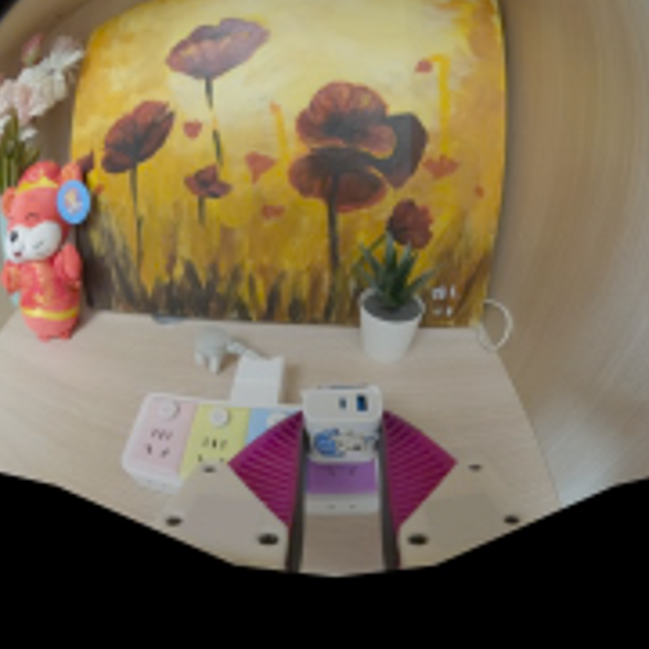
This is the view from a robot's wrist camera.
Prompt: Judging from the image, how far is the spot at pixel (203, 239) from the spot at pixel (434, 218) in inches? Tell me briefly.
Response: 9 in

Prompt: Depth of the spot at pixel (347, 55) from the viewer in inches? Tell me briefly.
Response: Looks like 8 in.

Prompt: What's the z-distance of the spot at pixel (84, 203) from the camera in inches? Answer in a sentence.
Response: I'd estimate 10 in.

Prompt: What's the 3D distance the spot at pixel (506, 387) to the spot at pixel (84, 203) in inches? Tell me briefly.
Response: roughly 19 in

